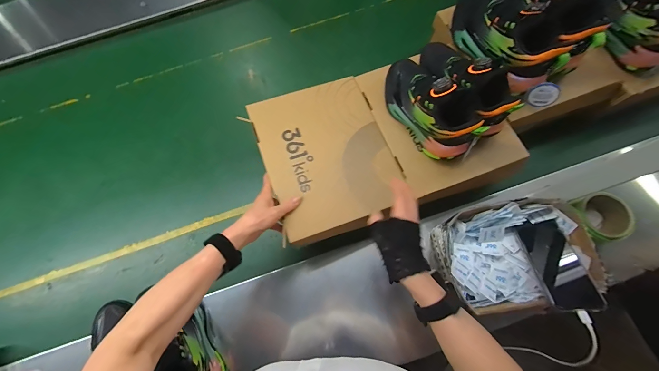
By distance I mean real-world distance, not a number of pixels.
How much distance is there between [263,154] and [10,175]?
0.738 metres

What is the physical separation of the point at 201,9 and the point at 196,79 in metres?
0.245

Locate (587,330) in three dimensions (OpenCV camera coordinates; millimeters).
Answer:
(373, 209, 404)

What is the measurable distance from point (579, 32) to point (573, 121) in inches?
10.26

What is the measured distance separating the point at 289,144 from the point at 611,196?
0.634 metres

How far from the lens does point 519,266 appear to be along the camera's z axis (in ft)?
1.633

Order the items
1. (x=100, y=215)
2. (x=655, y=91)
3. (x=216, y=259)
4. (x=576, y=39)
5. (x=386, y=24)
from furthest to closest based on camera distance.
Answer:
(x=386, y=24)
(x=100, y=215)
(x=655, y=91)
(x=576, y=39)
(x=216, y=259)

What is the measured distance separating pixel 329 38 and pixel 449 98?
487mm

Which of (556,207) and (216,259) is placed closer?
(216,259)

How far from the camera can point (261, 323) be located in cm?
71.9

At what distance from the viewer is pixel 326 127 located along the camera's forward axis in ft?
1.863

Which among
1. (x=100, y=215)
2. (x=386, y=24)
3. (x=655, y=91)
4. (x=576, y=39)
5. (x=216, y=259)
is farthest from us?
(x=386, y=24)

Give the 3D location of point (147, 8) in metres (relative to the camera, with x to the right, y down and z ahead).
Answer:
(-0.548, -0.533, 0.842)

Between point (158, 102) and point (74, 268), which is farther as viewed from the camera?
point (158, 102)

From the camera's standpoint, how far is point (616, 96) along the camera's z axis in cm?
57.1

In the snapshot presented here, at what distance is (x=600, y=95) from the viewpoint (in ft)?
1.846

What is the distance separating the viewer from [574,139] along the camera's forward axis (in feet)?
2.118

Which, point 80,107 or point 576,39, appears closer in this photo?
point 576,39

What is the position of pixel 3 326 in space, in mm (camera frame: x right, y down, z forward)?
(-708, 305, 607)

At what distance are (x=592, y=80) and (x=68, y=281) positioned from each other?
1.193 metres

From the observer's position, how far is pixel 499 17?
20.25 inches

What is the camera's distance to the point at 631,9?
1.735 feet

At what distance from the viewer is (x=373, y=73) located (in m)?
0.608
